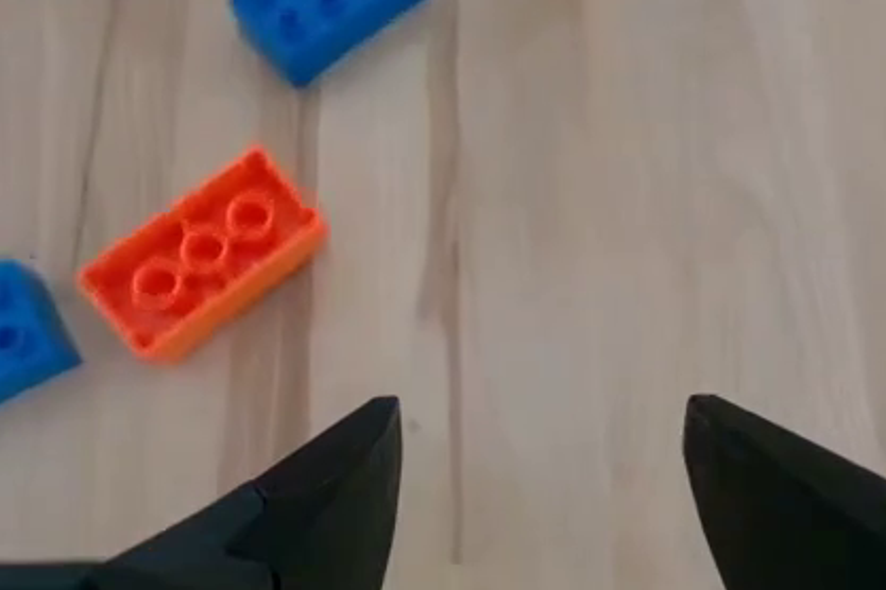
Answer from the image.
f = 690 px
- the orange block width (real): 3 cm.
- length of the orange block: 6 cm.
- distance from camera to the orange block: 19 cm.
